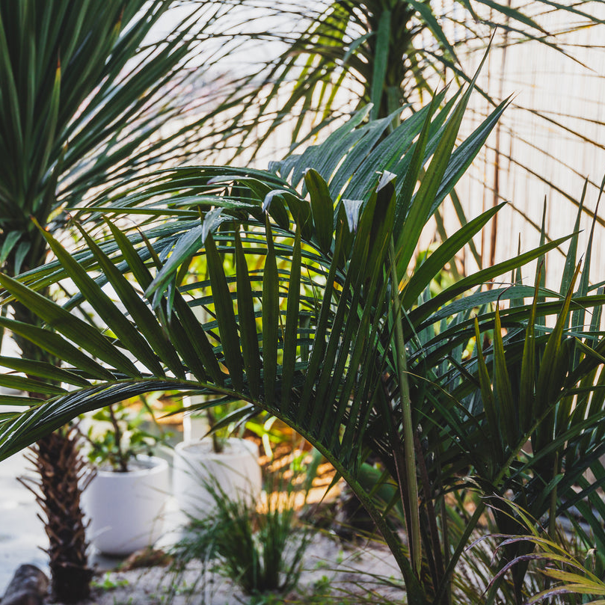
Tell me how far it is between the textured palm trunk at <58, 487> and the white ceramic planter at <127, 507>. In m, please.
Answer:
about 0.79 m
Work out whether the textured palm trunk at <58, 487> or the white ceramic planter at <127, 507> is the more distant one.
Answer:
the white ceramic planter
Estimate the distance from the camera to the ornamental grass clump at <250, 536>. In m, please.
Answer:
about 3.70 m
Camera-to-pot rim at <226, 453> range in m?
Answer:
about 4.49 m
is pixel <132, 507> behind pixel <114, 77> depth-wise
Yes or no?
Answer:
yes
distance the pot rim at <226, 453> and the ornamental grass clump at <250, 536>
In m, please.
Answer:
about 0.82 m
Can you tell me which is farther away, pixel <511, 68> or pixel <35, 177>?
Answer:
pixel <511, 68>
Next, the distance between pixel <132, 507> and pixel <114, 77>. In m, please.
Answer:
about 2.02 m
